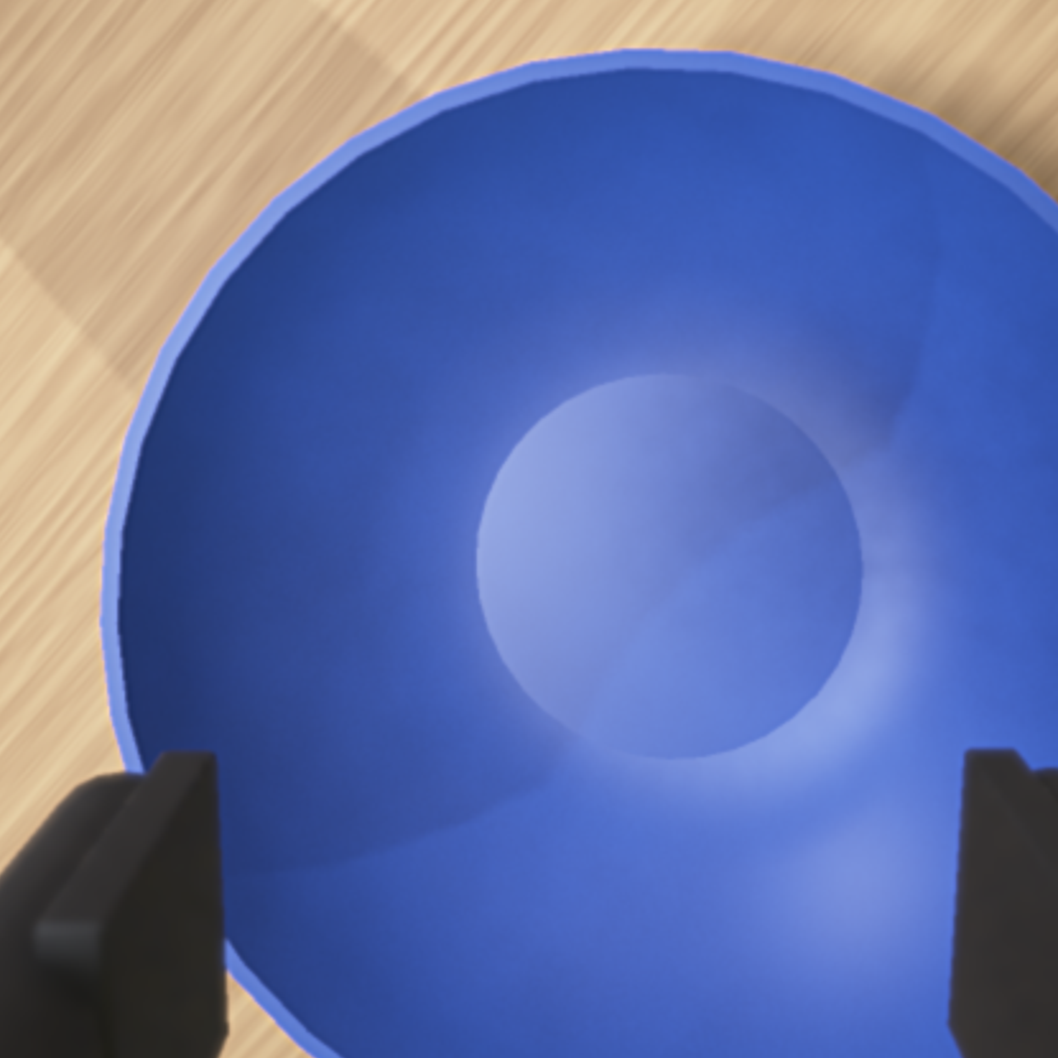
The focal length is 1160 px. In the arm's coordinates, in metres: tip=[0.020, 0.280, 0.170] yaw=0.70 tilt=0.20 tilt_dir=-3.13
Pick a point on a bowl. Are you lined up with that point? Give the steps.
Bowl: pixel (659, 569)
Where the gripper would land: (685, 573)
Gap right in the image ≈ -0.005 m
Gap up in the image ≈ 0.000 m
Image right, in the arm's axes = (cos(yaw), sin(yaw)) = (cos(0.70), sin(0.70)) = (0.765, 0.644)
Image up, in the arm's axes = (-sin(yaw), cos(yaw)) = (-0.644, 0.765)
Move = gap right × image right + gap up × image up = -0.005 × (0.765, 0.644) + 0.000 × (-0.644, 0.765) = (-0.004, -0.003) m
New position = tip + move = (0.020, 0.280) + (-0.004, -0.003) = (0.016, 0.277) m
Distance to move = √((-0.004)² + (-0.003)²) = 0.005 m
Lined up (within 0.02 m)? 0.005 < 0.02, so yes
